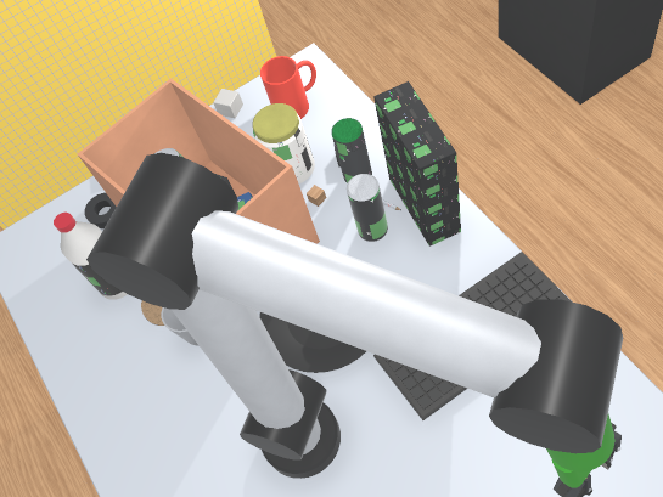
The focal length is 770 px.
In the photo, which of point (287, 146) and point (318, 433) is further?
point (287, 146)

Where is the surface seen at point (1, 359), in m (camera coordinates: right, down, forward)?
(-0.984, 0.331, 2.326)

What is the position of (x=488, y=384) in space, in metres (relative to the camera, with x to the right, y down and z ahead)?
(0.127, 0.110, 0.612)

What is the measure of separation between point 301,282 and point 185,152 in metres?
0.864

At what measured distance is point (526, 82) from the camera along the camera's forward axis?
2518mm

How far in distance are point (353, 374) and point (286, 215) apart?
274mm

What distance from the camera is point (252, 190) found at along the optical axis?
140.6 centimetres

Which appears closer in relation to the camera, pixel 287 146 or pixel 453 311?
pixel 453 311

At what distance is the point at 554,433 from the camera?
0.608 meters

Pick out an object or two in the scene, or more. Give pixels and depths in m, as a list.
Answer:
- can (350,148): 1.294 m
- jar (285,137): 1.304 m

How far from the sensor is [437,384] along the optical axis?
1155 mm

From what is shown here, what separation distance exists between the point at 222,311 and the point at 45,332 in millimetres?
745

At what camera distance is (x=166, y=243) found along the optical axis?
601 mm

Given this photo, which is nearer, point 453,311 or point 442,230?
point 453,311

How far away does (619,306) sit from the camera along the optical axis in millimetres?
2059

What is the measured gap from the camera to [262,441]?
102.9cm

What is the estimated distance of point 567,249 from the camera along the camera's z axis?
2176 millimetres

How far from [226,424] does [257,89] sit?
69.6 cm
